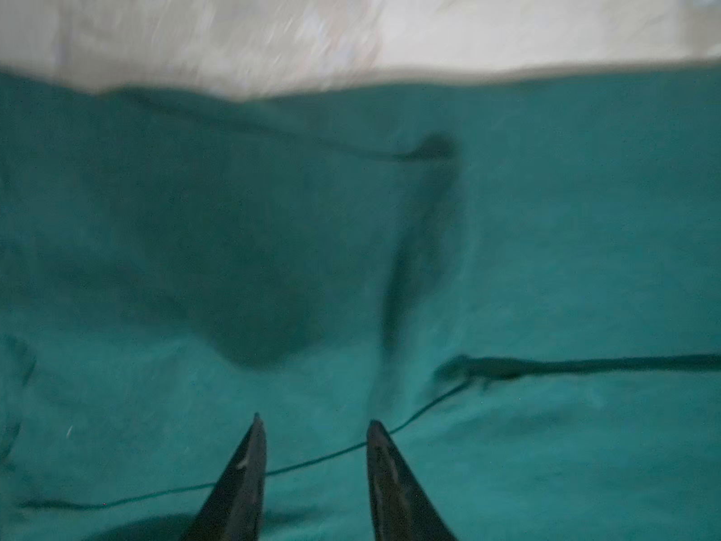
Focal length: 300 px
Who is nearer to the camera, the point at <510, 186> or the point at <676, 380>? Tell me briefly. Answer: The point at <510, 186> is closer.
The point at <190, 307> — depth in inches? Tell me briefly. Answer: Close to 5.3 inches.
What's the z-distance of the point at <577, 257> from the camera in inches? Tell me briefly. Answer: The point at <577, 257> sits about 5.9 inches away.
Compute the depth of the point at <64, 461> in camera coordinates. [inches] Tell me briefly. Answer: Roughly 5.4 inches.
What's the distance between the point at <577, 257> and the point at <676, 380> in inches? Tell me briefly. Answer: Estimated: 2.9 inches.
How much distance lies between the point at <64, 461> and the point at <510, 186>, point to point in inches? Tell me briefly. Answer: They're about 9.9 inches apart.
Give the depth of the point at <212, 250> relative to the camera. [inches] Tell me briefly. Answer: I'd say 5.3 inches.
